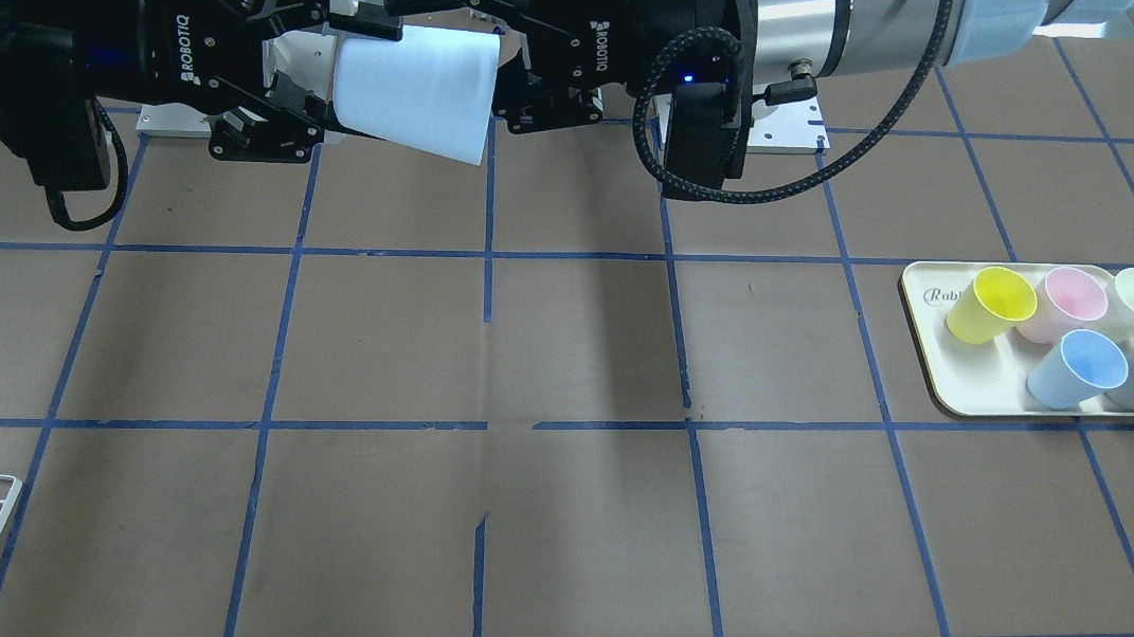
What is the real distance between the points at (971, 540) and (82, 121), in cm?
89.7
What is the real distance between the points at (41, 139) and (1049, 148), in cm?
126.3
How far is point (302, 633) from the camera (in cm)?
73.5
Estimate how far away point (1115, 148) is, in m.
1.115
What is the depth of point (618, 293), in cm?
94.8
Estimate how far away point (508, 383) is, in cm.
88.0
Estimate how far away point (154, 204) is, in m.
0.986
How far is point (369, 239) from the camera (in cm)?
97.4
